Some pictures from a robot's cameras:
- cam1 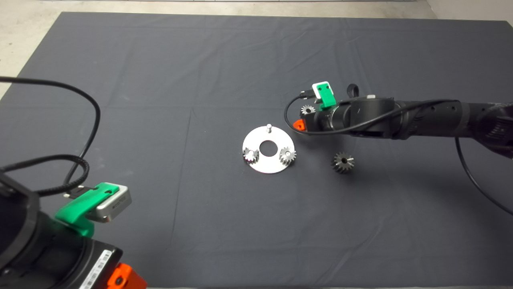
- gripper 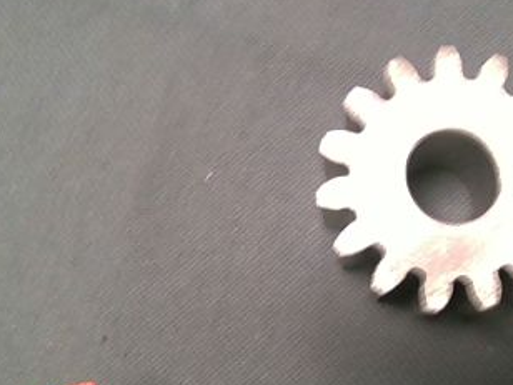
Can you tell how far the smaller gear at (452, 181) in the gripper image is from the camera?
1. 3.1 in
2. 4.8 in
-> 2. 4.8 in
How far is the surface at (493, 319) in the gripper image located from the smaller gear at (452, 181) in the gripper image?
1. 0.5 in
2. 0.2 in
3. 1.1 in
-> 3. 1.1 in
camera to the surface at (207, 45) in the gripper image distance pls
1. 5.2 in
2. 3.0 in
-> 1. 5.2 in
